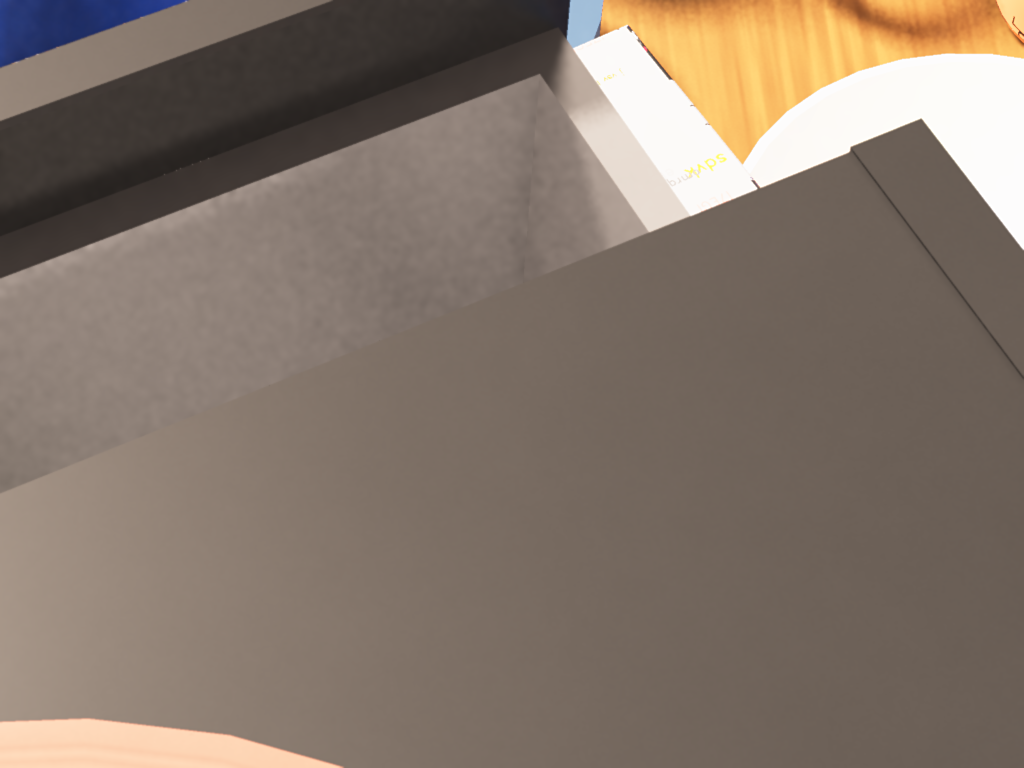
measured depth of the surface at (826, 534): 0.413 meters
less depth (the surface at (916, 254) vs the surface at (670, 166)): The surface at (916, 254)
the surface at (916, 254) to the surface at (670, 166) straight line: 0.224 meters
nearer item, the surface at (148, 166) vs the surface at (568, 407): The surface at (568, 407)
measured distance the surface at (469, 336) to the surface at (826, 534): 0.059 meters
